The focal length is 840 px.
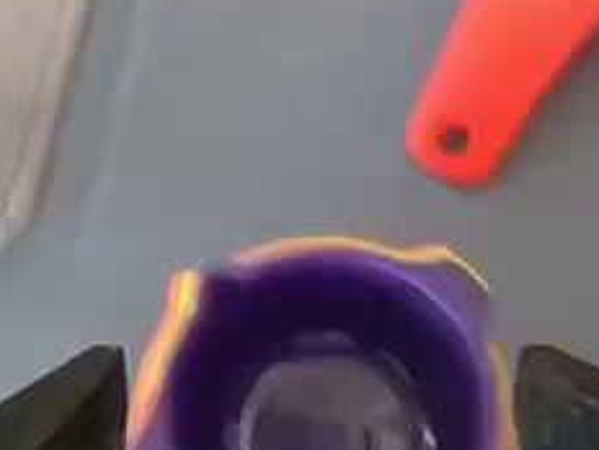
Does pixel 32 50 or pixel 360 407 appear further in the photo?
pixel 32 50

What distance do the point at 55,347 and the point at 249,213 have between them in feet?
0.250

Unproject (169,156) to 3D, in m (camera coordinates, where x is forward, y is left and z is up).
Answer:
(0.288, 0.045, 0.024)

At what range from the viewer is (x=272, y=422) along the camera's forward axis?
239 millimetres

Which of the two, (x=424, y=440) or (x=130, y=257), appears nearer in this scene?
(x=424, y=440)

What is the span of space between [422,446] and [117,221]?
122 mm

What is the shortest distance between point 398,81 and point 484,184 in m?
0.048

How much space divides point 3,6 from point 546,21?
0.197 meters

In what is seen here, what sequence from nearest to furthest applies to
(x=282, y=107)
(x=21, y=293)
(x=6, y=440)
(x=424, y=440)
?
(x=6, y=440) → (x=424, y=440) → (x=21, y=293) → (x=282, y=107)

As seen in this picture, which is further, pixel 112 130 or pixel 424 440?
pixel 112 130

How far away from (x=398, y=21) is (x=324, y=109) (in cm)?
4.6

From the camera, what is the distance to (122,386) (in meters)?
0.102

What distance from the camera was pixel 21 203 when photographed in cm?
28.1

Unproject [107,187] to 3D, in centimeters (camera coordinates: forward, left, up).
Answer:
(28.4, 6.6, 1.3)

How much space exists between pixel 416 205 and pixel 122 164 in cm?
10.1

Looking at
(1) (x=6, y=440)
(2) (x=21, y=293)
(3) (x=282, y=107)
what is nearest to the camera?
(1) (x=6, y=440)

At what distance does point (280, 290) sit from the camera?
0.214m

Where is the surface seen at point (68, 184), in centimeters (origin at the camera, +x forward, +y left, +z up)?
(28.4, 8.0, 1.4)

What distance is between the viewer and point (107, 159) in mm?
288

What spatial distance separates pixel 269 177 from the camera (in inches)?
11.17

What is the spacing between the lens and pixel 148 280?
0.887ft

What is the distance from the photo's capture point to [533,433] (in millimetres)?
102

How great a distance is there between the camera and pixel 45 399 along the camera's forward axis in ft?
0.281
